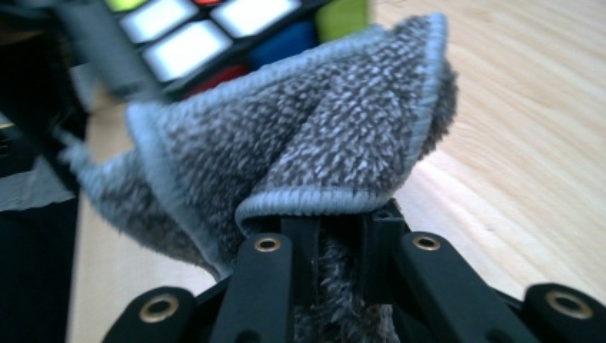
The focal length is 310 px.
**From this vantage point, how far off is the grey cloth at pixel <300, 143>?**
77 millimetres

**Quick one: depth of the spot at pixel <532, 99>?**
254 millimetres

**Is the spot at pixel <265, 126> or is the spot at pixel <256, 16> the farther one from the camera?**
The spot at pixel <256, 16>

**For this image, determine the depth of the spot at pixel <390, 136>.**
75 millimetres

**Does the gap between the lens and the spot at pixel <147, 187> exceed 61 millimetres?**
Yes

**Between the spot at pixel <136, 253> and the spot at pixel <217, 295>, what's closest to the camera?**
The spot at pixel <217, 295>

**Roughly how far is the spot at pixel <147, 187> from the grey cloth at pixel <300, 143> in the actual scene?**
41 millimetres

